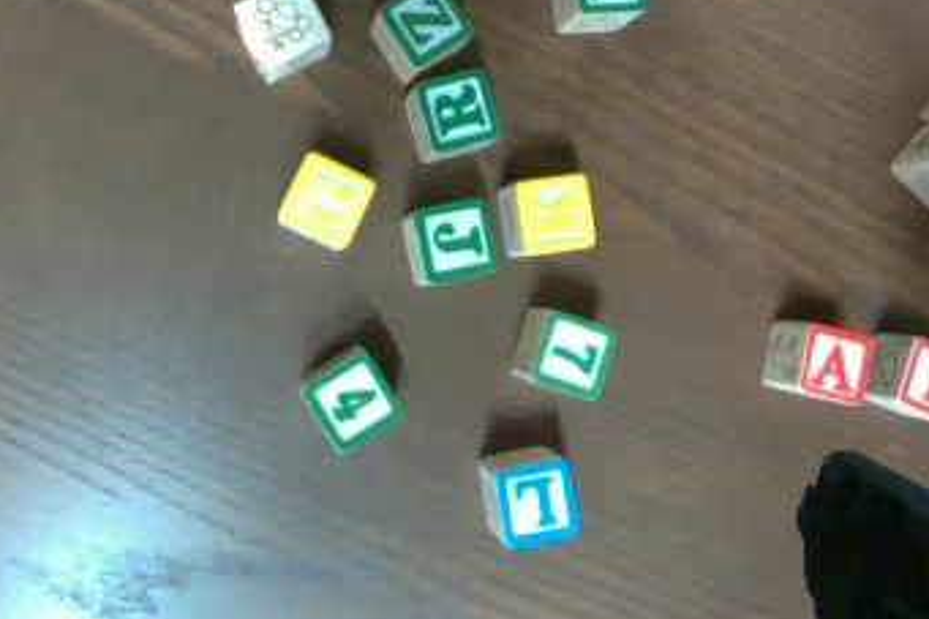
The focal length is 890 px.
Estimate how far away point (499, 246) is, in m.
0.385
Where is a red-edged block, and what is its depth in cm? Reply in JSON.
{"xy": [924, 374], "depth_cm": 37.1}
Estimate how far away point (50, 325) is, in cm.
36.2
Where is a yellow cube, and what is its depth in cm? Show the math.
Position in the image: (331, 192)
Edge pixels: (308, 239), (343, 168)
Apparent size = sqrt((343 - 308)^2 + (239 - 168)^2) = 79 px
Physical size: about 3.1 cm
Distance = focal length * physical size / apparent size = 890 * 3.1 / 79 = 34.9 cm
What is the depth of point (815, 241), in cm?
40.4
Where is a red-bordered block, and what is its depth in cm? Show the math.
Position in the image: (840, 353)
Edge pixels: (830, 399), (842, 332)
Apparent size = sqrt((842 - 830)^2 + (399 - 332)^2) = 68 px
Physical size: about 2.8 cm
Distance = focal length * physical size / apparent size = 890 * 2.8 / 68 = 36.6 cm
